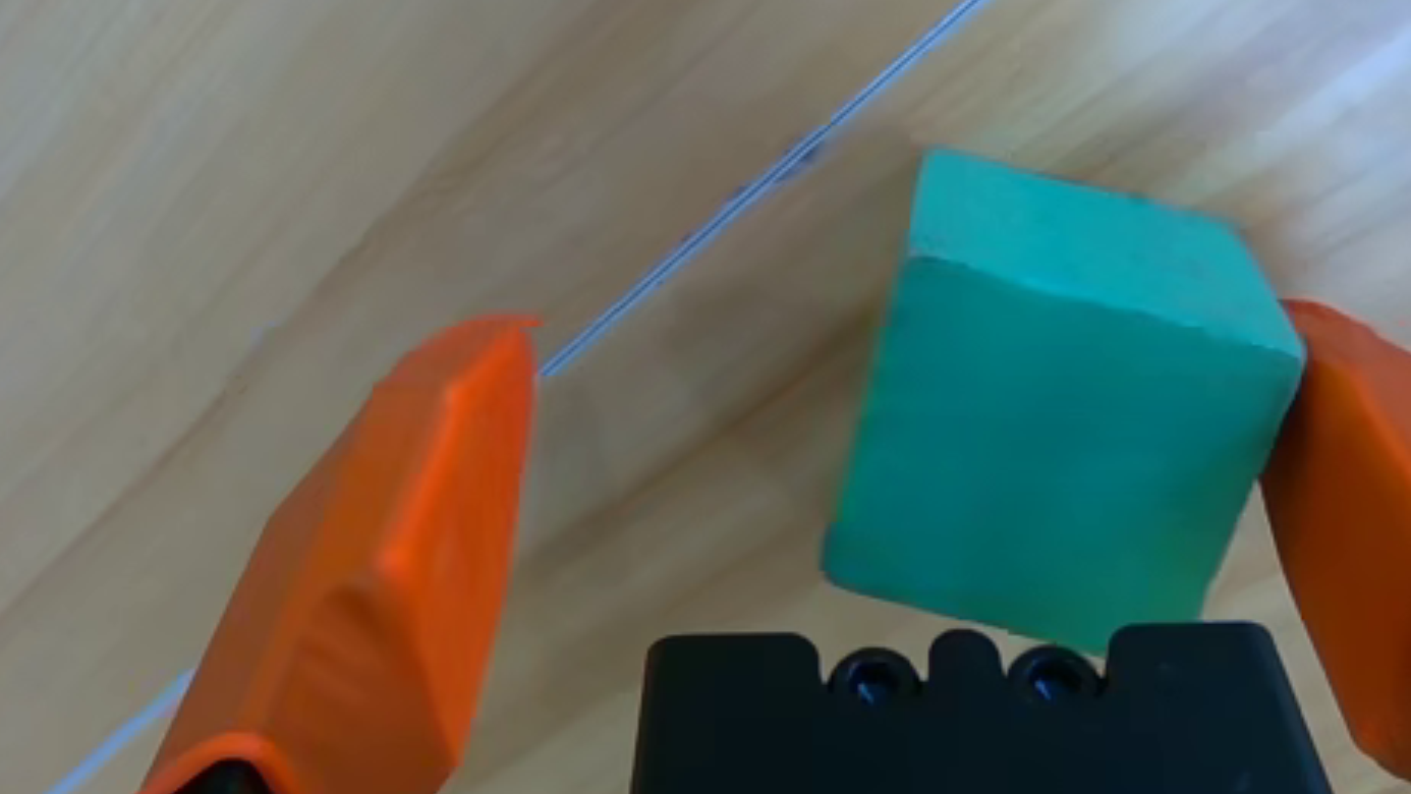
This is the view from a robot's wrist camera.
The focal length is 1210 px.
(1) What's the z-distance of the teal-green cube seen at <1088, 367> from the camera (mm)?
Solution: 113
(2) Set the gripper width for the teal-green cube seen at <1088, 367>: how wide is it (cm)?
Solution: 3.8
